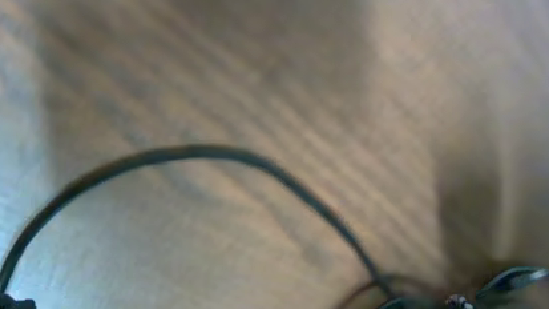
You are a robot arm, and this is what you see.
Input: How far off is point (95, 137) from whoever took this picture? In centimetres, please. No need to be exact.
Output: 18 centimetres.
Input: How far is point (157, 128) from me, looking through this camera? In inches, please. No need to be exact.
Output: 8 inches.
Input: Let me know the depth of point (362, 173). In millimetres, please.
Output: 249 millimetres.
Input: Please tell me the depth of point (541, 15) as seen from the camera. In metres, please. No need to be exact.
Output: 0.30 metres.
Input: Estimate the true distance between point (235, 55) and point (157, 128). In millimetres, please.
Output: 51 millimetres.
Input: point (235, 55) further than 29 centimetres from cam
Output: No.
